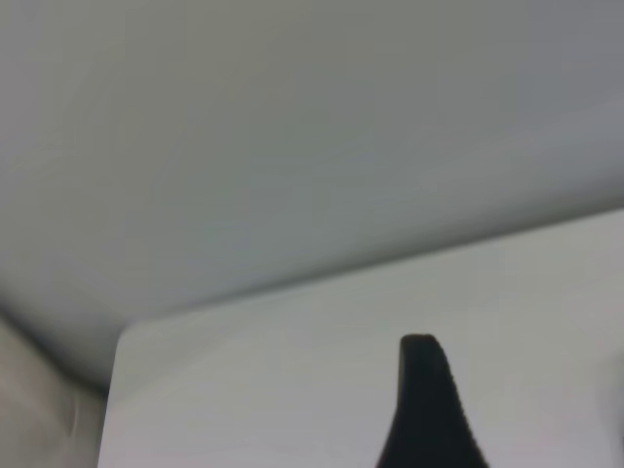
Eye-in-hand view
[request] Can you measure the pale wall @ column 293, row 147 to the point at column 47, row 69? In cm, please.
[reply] 21.3cm
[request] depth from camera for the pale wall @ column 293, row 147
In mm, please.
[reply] 558mm
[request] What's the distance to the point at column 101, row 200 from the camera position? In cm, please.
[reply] 58.5cm
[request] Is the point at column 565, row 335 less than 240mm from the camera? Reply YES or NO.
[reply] NO
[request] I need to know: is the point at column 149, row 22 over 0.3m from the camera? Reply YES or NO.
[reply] YES
